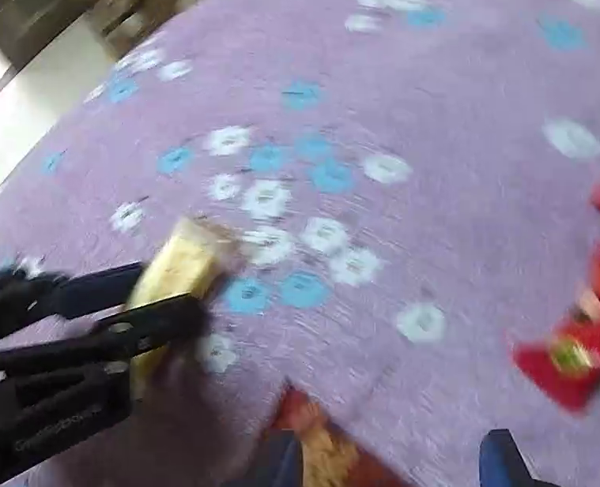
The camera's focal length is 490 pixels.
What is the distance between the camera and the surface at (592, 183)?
197 millimetres

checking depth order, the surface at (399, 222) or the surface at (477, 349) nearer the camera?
the surface at (477, 349)

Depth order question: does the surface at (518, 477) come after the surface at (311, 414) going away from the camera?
no

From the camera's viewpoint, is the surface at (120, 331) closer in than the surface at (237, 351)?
yes

